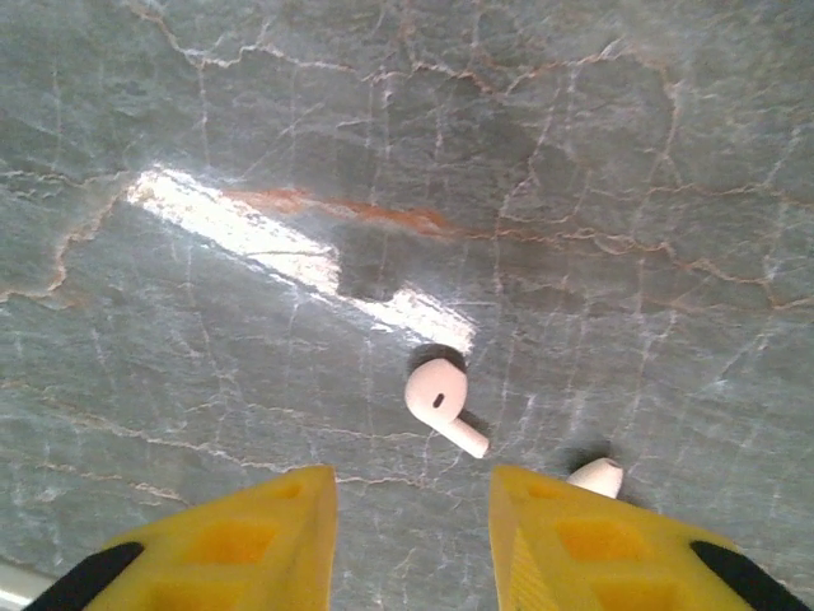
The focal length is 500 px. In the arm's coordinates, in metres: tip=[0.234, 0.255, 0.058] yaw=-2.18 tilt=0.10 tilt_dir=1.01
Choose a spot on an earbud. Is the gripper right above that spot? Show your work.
Earbud: pixel (436, 385)
Spot straight below the gripper: (427, 376)
Error right in the image ≈ 0.003 m
Error up in the image ≈ -0.002 m
Image right, in the arm's axes = (cos(yaw), sin(yaw)) = (cos(-2.18), sin(-2.18)) = (-0.572, -0.820)
Image up, in the arm's axes = (-sin(yaw), cos(yaw)) = (0.820, -0.572)
Move = error right * image right + error up * image up = 0.003 * (-0.572, -0.820) + (-0.002) * (0.820, -0.572) = (-0.003, -0.001) m
Target = tip + move = (0.234, 0.255) + (-0.003, -0.001) = (0.231, 0.254) m
Length of the move = sqrt((-0.003)^2 + (-0.001)^2) = 0.003 m
Lined up (within 0.02 m)? 0.003 < 0.02, so yes
